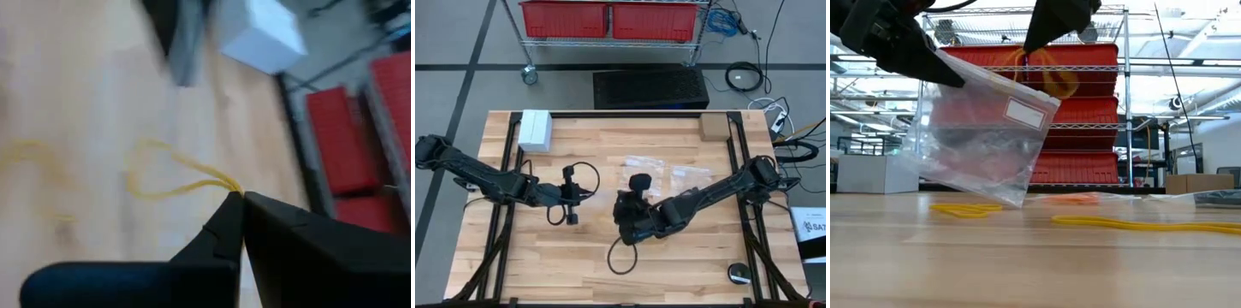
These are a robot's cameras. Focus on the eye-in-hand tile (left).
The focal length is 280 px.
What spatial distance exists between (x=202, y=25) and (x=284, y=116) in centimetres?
43.3

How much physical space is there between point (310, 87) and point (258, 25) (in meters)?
1.148

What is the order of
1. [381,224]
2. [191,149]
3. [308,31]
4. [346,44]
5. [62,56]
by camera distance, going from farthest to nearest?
[346,44] > [308,31] > [381,224] > [191,149] > [62,56]

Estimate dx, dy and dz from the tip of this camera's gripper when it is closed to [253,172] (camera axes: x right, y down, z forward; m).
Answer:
(0.062, 0.010, 0.326)

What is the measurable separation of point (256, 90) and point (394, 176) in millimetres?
950

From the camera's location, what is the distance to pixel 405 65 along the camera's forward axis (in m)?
1.165

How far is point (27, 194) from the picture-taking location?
9.05 inches

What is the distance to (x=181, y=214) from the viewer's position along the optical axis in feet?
1.048

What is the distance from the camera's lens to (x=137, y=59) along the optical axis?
1.163 ft

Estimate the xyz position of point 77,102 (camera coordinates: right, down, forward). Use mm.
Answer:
(-129, -51, 284)

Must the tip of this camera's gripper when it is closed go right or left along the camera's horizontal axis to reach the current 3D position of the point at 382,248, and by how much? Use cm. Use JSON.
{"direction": "right", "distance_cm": 1.8}

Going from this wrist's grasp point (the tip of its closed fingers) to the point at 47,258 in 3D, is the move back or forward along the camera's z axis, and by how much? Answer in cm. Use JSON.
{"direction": "forward", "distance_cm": 11.5}

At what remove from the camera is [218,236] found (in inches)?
2.69

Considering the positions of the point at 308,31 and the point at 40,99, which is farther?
the point at 308,31

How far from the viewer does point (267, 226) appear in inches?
2.96

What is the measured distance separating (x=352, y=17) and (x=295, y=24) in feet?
16.359

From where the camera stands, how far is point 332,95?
140.1 cm

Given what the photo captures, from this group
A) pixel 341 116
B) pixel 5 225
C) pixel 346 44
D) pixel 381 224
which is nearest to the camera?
pixel 5 225

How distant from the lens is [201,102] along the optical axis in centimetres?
40.7

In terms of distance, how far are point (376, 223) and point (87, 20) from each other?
52.31 inches

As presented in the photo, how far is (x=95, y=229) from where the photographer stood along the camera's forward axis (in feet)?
0.833

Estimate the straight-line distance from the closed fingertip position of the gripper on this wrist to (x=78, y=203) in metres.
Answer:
0.194

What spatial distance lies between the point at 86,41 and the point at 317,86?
1.377m

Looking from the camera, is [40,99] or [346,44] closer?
[40,99]

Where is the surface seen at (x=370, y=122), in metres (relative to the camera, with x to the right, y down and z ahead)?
(0.785, -0.153, 1.287)

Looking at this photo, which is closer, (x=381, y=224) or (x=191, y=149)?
(x=191, y=149)

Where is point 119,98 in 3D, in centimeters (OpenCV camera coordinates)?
(-9.8, -6.3, 31.8)
